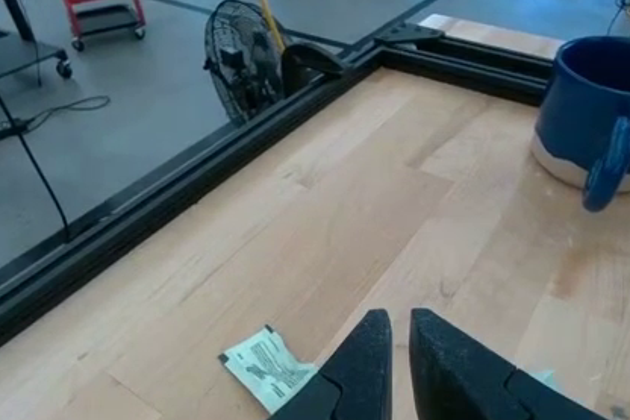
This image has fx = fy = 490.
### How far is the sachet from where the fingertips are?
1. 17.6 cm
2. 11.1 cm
1.

